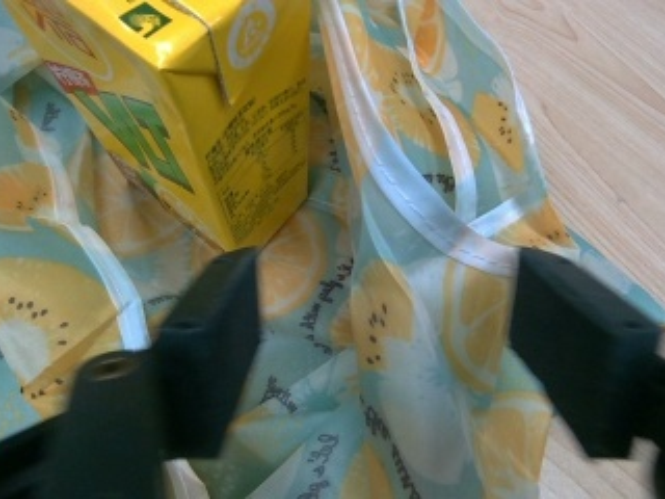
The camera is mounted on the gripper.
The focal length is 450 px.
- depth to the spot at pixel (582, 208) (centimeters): 19
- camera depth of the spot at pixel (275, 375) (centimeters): 15
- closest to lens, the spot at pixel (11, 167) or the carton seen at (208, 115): carton seen at (208, 115)
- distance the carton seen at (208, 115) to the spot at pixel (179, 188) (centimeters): 4
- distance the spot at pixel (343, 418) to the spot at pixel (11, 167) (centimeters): 15
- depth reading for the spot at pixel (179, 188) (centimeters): 14
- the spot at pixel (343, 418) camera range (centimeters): 14
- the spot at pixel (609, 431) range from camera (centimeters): 7
